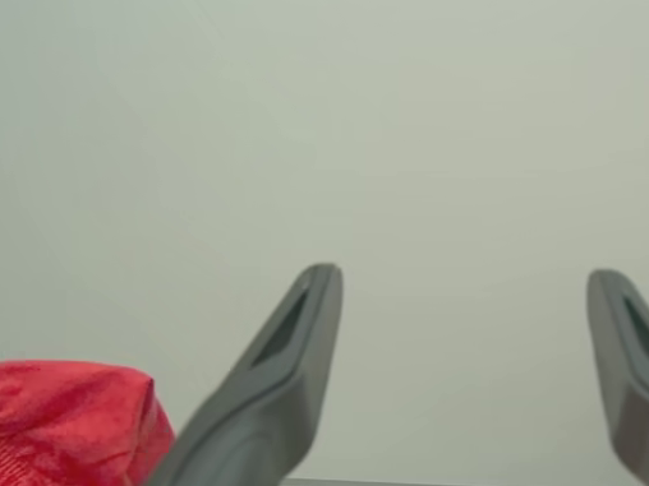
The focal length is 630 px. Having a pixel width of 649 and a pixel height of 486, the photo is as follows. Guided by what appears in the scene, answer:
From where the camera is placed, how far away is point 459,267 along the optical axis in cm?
69.7

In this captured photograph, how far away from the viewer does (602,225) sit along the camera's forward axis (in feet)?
2.06

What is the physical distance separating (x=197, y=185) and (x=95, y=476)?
57.4 centimetres

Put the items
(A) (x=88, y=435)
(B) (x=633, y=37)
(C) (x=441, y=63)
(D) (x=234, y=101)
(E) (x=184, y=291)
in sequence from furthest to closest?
(E) (x=184, y=291), (D) (x=234, y=101), (C) (x=441, y=63), (B) (x=633, y=37), (A) (x=88, y=435)

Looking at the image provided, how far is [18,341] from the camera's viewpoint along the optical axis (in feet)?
3.05

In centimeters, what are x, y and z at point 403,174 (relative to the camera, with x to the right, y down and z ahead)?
(8.4, -7.5, 68.6)

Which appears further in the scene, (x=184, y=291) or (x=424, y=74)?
(x=184, y=291)

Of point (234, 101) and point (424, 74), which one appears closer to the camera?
point (424, 74)

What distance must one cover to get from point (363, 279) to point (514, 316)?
7.11 inches

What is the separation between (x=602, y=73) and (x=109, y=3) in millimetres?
529

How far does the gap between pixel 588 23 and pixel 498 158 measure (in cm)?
16.2

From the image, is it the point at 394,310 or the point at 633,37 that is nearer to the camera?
the point at 633,37

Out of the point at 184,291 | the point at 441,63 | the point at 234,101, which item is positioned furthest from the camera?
the point at 184,291

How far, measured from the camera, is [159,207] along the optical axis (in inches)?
31.33

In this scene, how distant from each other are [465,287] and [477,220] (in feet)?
0.27

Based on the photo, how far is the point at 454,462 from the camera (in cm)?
77.5

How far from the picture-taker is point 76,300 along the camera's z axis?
878 mm

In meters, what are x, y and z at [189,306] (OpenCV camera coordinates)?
(-0.162, 0.080, 0.826)

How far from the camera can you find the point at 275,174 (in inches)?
28.95

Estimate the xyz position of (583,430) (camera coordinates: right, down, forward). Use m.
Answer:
(0.307, 0.229, 0.706)

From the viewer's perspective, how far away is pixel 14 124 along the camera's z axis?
824mm

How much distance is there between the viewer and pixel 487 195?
66.2cm

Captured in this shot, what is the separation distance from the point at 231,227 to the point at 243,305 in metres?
0.10
